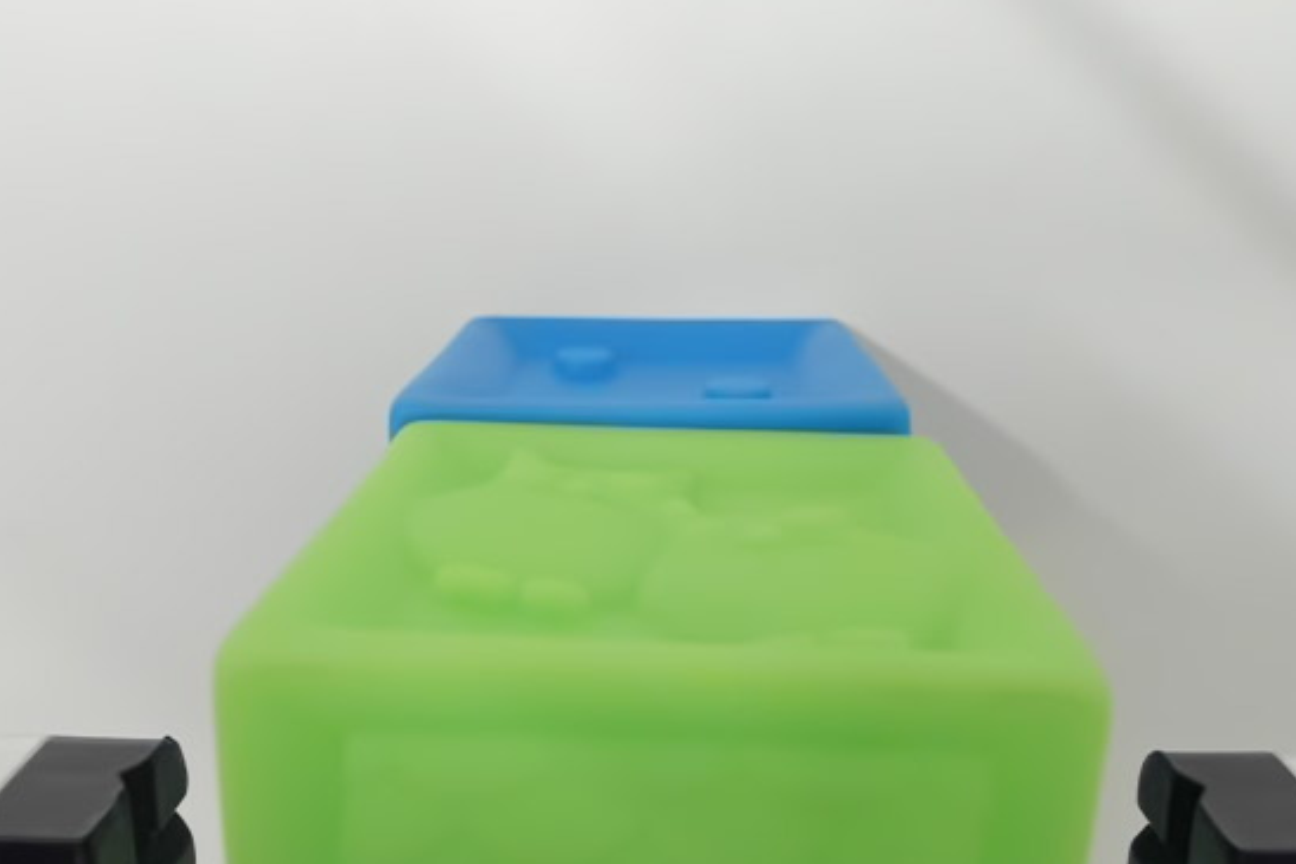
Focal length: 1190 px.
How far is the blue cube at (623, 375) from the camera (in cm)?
13.6
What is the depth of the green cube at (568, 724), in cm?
7.0
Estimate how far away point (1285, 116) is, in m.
0.162
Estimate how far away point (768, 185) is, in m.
0.164
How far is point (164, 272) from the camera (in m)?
0.166
